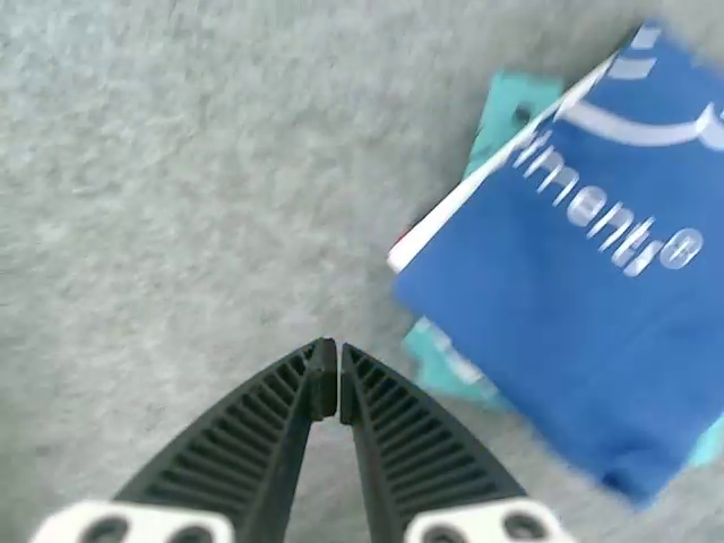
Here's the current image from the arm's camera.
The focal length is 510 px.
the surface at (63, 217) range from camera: 0.268 m
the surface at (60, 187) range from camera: 0.267 m
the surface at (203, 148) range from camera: 0.271 m
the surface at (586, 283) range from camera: 0.218 m
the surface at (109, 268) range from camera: 0.271 m
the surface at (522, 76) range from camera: 0.277 m
